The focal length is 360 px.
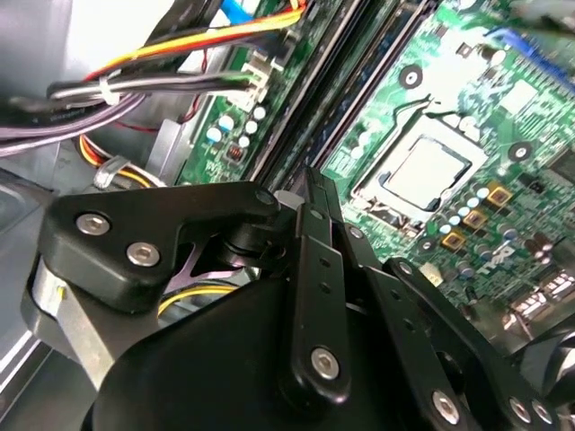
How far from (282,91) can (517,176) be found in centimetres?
14.0

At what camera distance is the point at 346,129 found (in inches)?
7.38

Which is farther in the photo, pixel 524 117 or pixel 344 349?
pixel 524 117

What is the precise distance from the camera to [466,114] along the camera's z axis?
18.2 cm

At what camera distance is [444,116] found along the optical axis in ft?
0.594

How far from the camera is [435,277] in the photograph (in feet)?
0.753

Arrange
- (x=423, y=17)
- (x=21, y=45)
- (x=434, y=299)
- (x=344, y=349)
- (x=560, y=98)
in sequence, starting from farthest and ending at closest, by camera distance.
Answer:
(x=21, y=45)
(x=560, y=98)
(x=423, y=17)
(x=434, y=299)
(x=344, y=349)

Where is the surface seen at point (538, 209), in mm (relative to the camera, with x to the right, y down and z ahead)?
(150, -2, 209)

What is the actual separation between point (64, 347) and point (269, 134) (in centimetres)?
12.9

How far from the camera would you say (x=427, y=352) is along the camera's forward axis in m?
0.077

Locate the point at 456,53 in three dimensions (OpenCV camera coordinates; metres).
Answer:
(0.081, -0.075, 0.167)

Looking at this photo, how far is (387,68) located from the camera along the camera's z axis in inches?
6.70

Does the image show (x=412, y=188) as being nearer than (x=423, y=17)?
No

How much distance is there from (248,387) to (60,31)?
0.217 meters

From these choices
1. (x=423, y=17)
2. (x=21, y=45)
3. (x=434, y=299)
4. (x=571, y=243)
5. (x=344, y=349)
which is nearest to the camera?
(x=344, y=349)

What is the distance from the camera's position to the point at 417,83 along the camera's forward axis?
175mm

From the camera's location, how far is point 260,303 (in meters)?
0.078

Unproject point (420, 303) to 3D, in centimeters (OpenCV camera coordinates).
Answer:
(4.1, 2.8, 10.8)

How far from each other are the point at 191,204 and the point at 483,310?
0.767 ft

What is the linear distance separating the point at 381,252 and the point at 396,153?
72 millimetres

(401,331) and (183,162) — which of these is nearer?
(401,331)

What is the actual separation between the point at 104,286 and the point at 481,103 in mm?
187

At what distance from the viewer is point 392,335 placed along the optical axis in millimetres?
77
